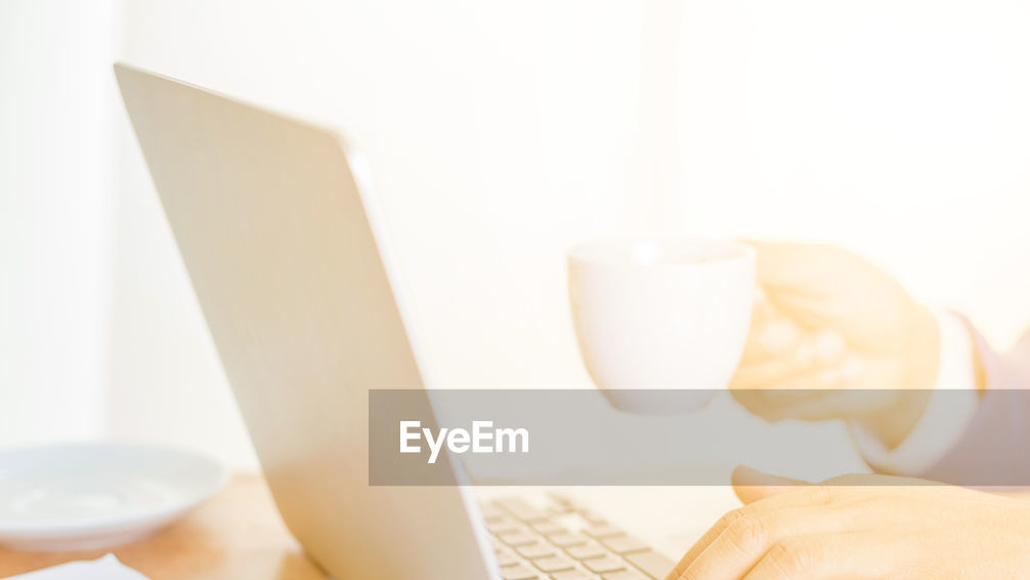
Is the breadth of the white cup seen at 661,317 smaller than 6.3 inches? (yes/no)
yes

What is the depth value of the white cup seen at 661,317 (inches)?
27.9 inches

